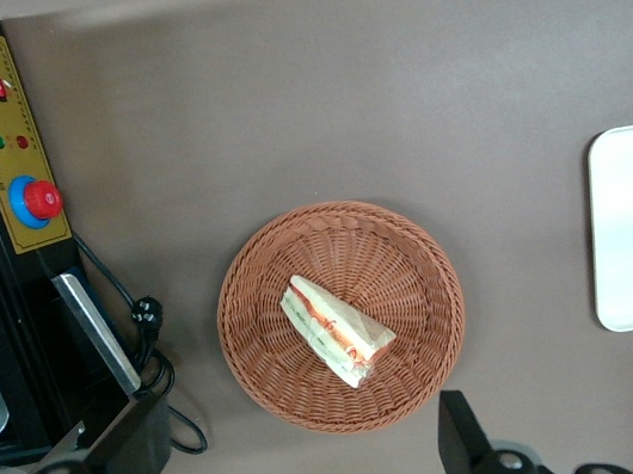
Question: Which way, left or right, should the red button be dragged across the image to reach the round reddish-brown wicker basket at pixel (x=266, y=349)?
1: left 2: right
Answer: 2

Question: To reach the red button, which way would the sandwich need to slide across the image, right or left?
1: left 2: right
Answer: 1

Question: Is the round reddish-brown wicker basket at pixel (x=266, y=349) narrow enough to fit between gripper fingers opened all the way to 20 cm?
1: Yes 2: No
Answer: 2

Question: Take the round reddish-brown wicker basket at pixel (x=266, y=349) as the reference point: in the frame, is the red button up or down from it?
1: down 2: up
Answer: 2

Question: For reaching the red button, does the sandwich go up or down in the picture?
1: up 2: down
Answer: 1

